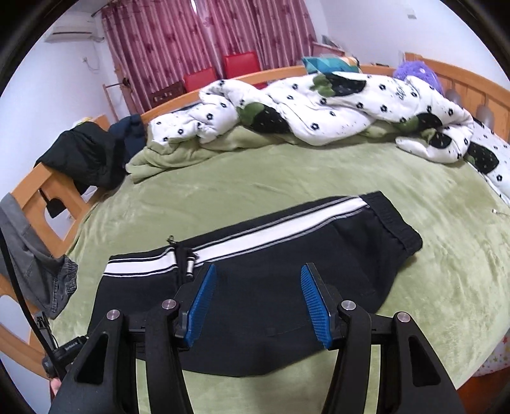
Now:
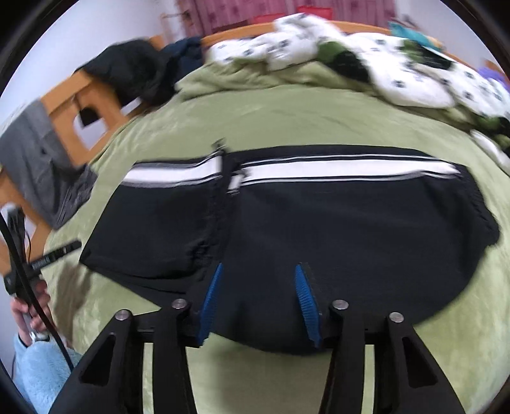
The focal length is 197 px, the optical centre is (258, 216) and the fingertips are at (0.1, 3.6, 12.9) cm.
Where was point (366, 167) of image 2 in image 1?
[284, 229]
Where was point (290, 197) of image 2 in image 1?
[230, 270]
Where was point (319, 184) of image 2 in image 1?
[249, 254]
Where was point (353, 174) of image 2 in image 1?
[275, 238]
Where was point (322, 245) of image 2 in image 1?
[257, 301]
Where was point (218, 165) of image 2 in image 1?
[174, 258]
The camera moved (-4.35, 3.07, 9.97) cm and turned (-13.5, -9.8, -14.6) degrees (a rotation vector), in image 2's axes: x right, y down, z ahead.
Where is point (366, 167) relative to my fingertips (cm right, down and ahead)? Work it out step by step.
Same point in image 1: (284, 229)
Lens distortion: too large to triangulate
Estimated depth ≈ 24.2 cm
Right of the camera ≈ 15.2 cm
Down from the camera ≈ -6.9 cm
From the fingertips = (right, down, depth) - fingertips = (15.2, -6.9, 24.2) - (0.1, 3.6, 12.9) = (15.1, -10.5, 11.3) cm
Is that point where the fingertips would close? no
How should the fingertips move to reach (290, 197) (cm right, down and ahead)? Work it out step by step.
Same point in image 1: (230, 270)
Lens distortion: too large to triangulate
Estimated depth ≈ 23.7 cm
Right of the camera = (x - centre x) * depth / focal length = (290 - 258) * 23.7 / 197 = 3.8 cm
Down from the camera = (y - centre y) * depth / focal length = (197 - 216) * 23.7 / 197 = -2.3 cm
From the fingertips = (right, down, depth) - fingertips = (3.8, -2.3, 23.7) - (0.1, 3.6, 12.9) = (3.7, -5.9, 10.8) cm
Is that point where the fingertips would close? no
